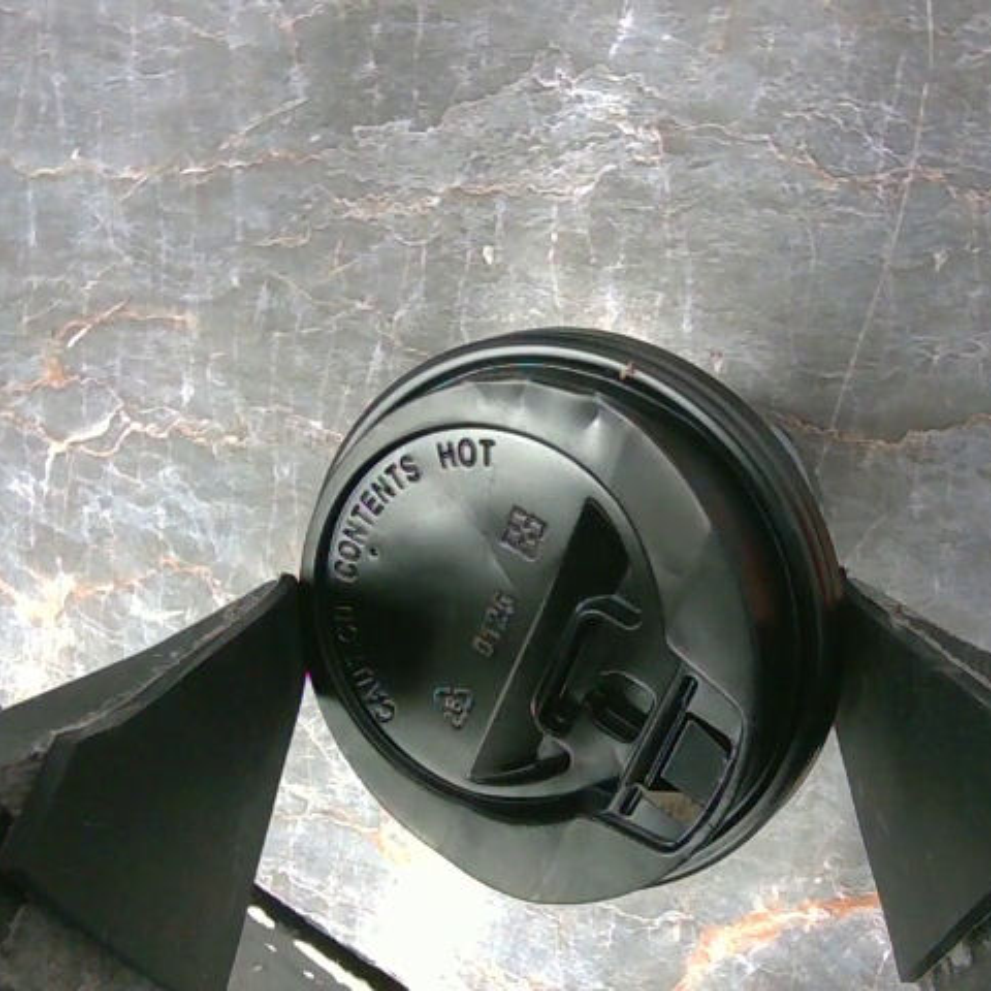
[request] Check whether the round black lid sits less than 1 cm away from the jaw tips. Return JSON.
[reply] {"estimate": false}
